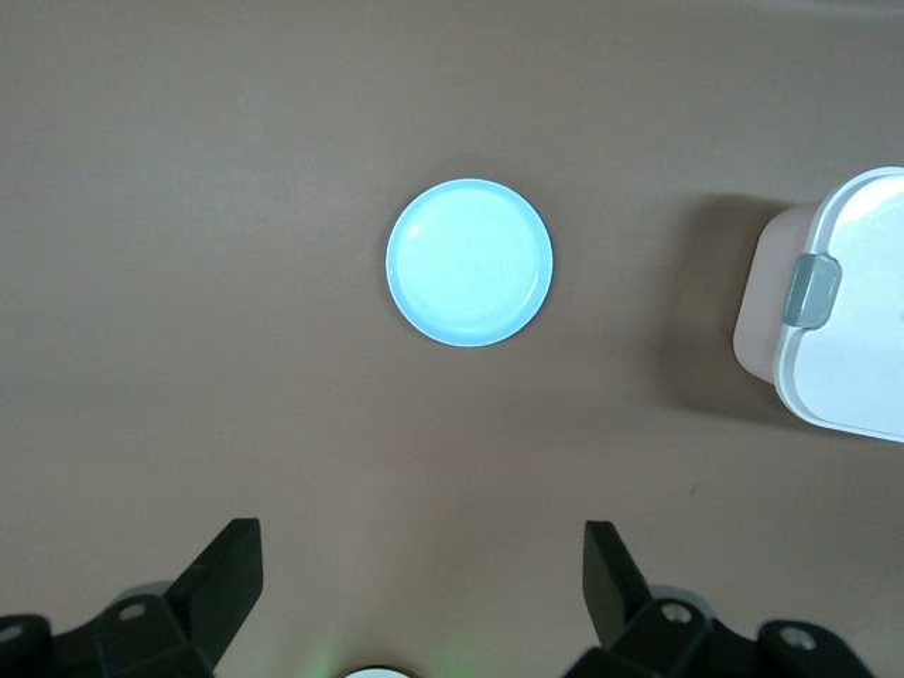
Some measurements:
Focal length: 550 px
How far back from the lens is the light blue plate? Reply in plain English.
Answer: The scene depth at the light blue plate is 0.620 m.
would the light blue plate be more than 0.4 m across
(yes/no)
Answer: No.
